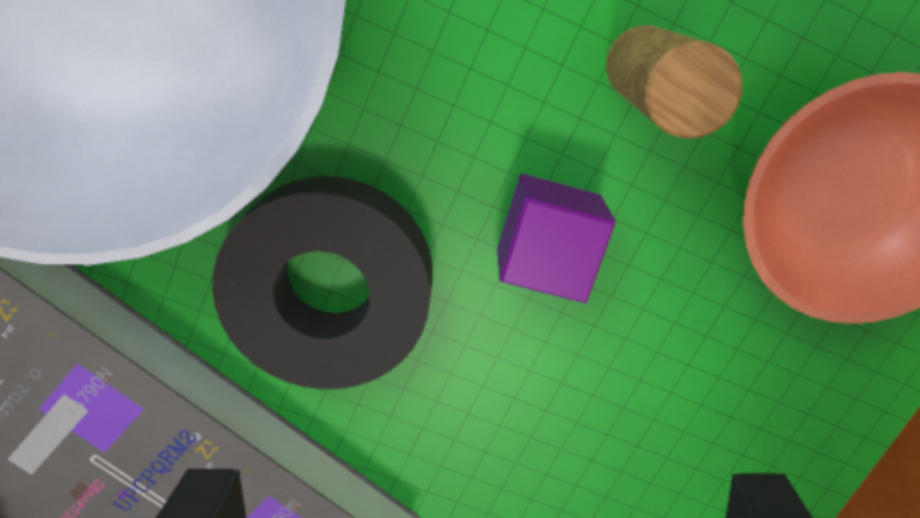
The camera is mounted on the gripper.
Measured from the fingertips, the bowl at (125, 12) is 181 mm away.
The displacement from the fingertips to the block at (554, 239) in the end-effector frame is 21 mm right, 13 mm up and 93 mm forward.
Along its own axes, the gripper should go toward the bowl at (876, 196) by 133 mm right and 17 mm up.
